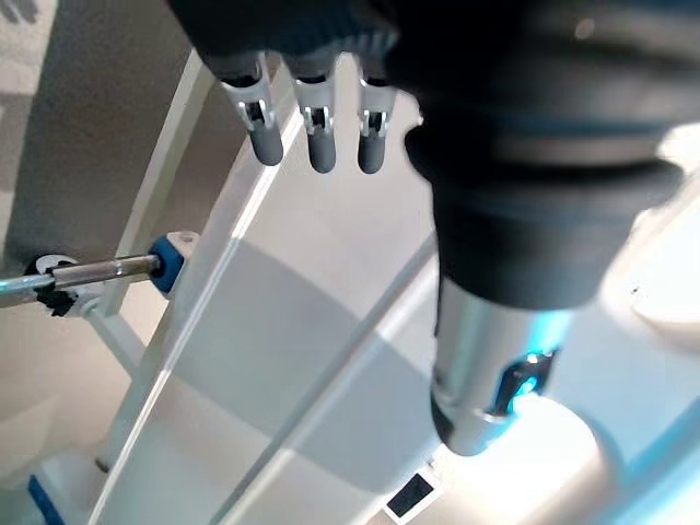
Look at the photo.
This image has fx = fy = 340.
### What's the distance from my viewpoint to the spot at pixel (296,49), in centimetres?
The camera is 6.7 cm from the spot at pixel (296,49).

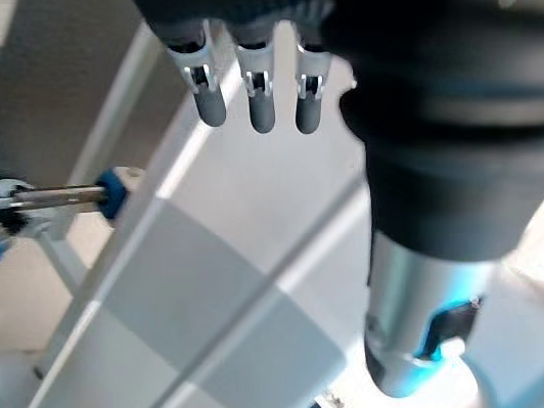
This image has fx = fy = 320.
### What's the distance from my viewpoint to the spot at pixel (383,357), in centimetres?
The camera is 9.2 cm from the spot at pixel (383,357).

